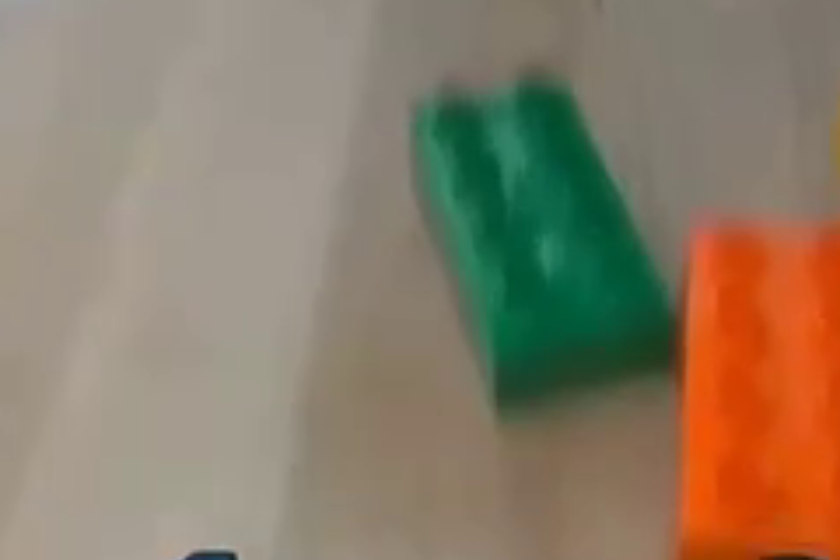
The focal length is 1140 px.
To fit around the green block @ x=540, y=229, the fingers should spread 33 mm.
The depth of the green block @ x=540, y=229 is 201 mm.
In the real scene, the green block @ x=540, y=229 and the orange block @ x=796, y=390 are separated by 53 mm, point to point.
